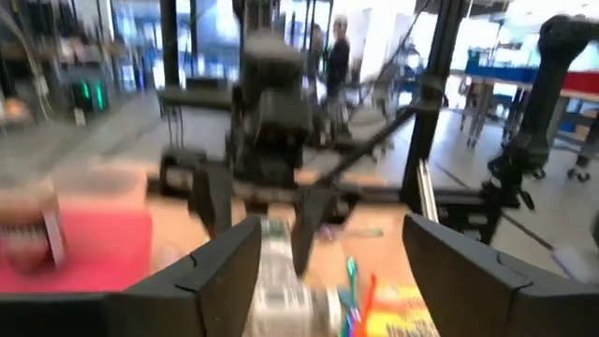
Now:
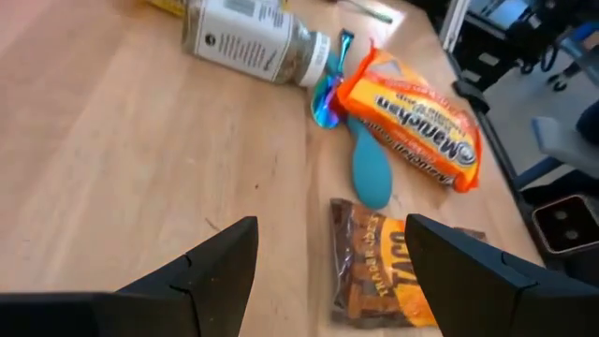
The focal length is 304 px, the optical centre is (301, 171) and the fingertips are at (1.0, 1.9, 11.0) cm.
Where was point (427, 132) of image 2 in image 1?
out of view
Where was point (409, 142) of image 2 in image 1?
out of view
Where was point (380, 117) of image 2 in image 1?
out of view
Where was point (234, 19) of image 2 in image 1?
[275, 315]
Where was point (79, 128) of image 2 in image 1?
out of view
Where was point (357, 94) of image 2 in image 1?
[371, 329]
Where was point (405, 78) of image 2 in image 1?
[403, 297]
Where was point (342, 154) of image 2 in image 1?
out of view
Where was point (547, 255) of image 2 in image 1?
out of view
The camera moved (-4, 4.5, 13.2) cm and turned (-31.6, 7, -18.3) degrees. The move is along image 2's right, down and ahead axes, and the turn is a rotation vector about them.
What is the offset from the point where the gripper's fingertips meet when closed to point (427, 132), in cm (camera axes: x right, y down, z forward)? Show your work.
Match in image 1: out of view, so can't triangulate
Estimated depth ≈ 24.5 cm
Right of the camera = (x − centre x) × depth ÷ focal length = (427 − 301) × 24.5 ÷ 304 = 10.2 cm
Down from the camera = (y − centre y) × depth ÷ focal length = (132 − 171) × 24.5 ÷ 304 = -3.1 cm
Offset = (right, down, depth) − fingertips = (10.2, -3.1, 24.5) − (1.0, 1.9, 11.0) = (9.2, -5.0, 13.5) cm
Would the fingertips close on that exact spot? no
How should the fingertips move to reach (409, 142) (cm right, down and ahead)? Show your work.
Match in image 1: out of view, so can't triangulate
Estimated depth ≈ 24.8 cm
Right of the camera = (x − centre x) × depth ÷ focal length = (409 − 301) × 24.8 ÷ 304 = 8.8 cm
Down from the camera = (y − centre y) × depth ÷ focal length = (142 − 171) × 24.8 ÷ 304 = -2.4 cm
Offset = (right, down, depth) − fingertips = (8.8, -2.4, 24.8) − (1.0, 1.9, 11.0) = (7.8, -4.3, 13.8) cm
Would the fingertips close on that exact spot? no
